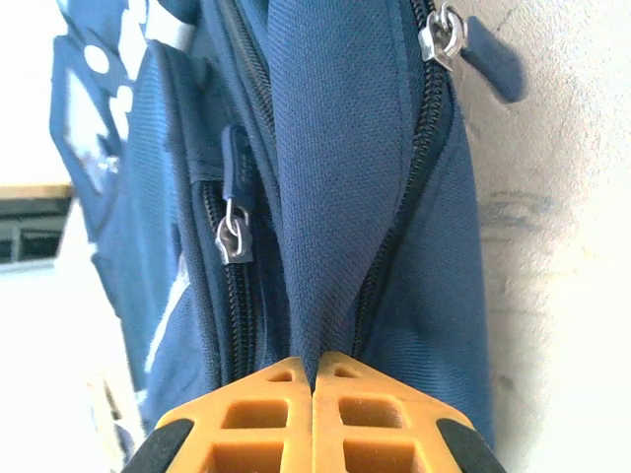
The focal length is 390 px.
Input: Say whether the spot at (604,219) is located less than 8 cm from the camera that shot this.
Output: nope
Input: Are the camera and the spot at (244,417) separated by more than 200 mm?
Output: nope
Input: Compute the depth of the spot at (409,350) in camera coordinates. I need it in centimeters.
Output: 11.1 cm
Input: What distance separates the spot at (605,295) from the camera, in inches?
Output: 4.3 in
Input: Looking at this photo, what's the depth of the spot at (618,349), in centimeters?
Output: 10.7 cm
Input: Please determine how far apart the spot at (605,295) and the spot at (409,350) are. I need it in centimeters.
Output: 5.7 cm
